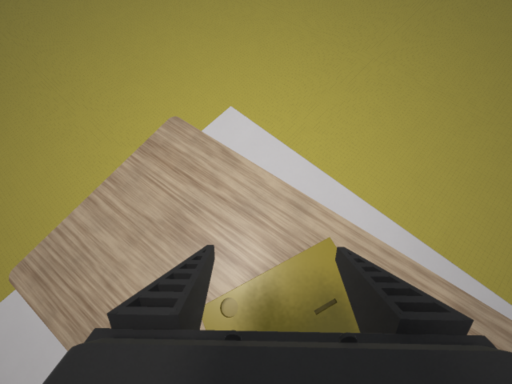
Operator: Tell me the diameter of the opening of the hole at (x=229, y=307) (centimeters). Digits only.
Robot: 2
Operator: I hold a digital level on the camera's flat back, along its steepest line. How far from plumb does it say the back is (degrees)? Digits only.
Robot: 68
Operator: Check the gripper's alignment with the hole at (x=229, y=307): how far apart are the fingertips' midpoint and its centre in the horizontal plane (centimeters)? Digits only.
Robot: 7
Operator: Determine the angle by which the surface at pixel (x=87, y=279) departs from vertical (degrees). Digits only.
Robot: 90
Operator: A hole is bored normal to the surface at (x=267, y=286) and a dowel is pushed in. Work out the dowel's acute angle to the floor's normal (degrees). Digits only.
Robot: 0
